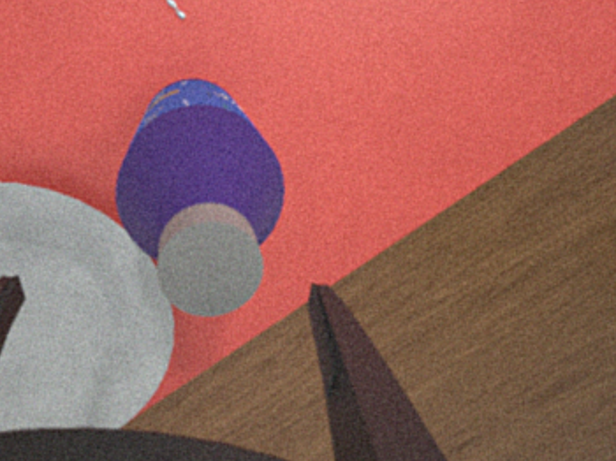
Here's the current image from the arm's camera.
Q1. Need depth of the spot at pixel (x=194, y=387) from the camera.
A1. The depth is 1392 millimeters.

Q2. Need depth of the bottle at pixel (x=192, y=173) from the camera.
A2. The depth is 135 millimeters.

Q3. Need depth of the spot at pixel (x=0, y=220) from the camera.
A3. The depth is 258 millimeters.

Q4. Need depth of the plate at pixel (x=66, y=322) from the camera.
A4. The depth is 313 millimeters.

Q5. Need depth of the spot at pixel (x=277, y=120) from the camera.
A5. The depth is 294 millimeters.

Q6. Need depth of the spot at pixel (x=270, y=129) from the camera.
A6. The depth is 296 millimeters.

